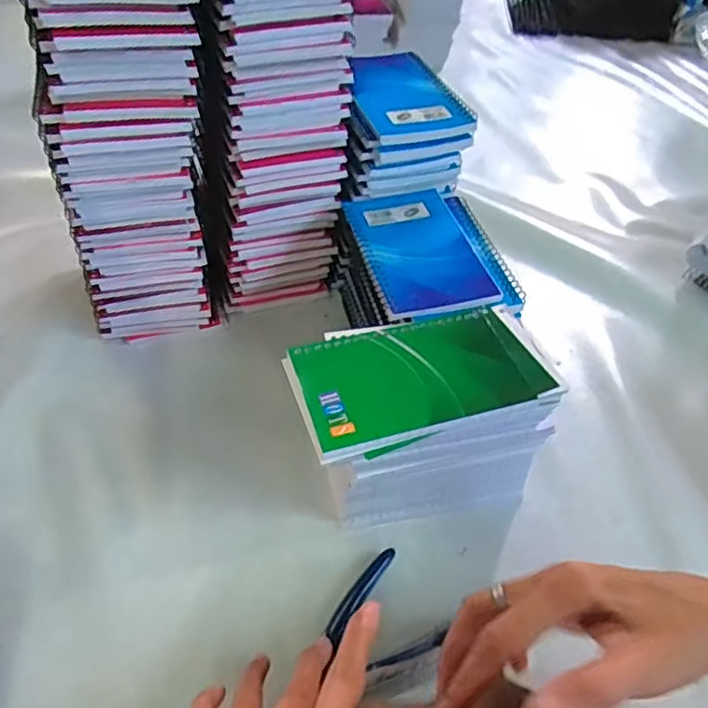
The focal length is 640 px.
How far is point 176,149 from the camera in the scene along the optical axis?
1.443 ft

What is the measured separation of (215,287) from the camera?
54.5 cm

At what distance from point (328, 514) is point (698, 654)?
0.242 metres

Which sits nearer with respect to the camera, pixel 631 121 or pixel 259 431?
pixel 259 431

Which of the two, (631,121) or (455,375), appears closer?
(455,375)

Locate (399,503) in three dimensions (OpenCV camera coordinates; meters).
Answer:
(0.032, 0.105, 0.444)

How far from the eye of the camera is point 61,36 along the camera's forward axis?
36.0cm

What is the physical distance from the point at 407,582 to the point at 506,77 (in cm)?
84.5

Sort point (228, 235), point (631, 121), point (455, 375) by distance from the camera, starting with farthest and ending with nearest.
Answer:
point (631, 121), point (228, 235), point (455, 375)

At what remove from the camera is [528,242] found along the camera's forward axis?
687 mm

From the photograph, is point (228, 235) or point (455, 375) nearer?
point (455, 375)

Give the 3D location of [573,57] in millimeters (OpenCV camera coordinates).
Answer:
(350, -472, 1011)

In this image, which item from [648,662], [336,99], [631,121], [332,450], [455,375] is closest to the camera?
[648,662]

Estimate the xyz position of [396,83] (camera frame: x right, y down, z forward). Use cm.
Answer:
(3.4, -21.9, 51.5)

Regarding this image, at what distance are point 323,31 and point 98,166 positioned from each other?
0.178 meters

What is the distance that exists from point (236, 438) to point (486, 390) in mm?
209

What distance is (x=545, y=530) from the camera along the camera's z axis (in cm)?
44.3

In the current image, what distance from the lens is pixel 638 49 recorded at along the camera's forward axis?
1046mm

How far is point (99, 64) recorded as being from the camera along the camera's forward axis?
14.94 inches

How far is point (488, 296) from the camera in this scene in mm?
439

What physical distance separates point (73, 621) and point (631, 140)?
0.883 metres

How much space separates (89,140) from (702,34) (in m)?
0.817

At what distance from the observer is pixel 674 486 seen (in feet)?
1.555
